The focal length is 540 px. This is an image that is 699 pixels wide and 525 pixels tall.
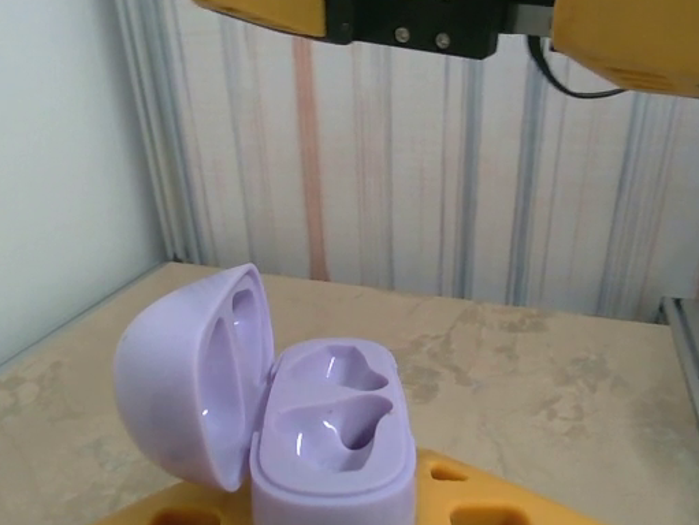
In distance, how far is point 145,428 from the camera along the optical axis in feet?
0.202

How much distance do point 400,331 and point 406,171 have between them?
9.00 inches

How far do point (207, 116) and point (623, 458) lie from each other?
2.268 feet

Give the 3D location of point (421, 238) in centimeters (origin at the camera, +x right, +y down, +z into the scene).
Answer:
(10.2, -3.3, 76.5)

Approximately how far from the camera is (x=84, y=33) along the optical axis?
762mm

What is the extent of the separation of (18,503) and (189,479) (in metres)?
0.465

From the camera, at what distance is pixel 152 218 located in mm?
940

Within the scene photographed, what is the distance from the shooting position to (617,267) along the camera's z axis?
0.686 meters

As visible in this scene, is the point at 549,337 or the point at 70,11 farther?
the point at 70,11

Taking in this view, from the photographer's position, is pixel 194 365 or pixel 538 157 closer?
pixel 194 365

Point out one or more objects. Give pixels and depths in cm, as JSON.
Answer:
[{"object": "purple charging case", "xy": [333, 457], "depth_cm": 6.9}]

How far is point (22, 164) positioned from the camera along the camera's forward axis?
2.269ft

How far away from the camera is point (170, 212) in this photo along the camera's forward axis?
881mm

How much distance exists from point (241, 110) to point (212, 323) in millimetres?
768

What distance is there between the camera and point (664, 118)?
0.607 meters

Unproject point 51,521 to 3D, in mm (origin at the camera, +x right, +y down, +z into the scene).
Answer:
(-234, 204, 399)

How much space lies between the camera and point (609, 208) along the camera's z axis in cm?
66.3

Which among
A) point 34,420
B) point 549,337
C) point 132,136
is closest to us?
point 34,420
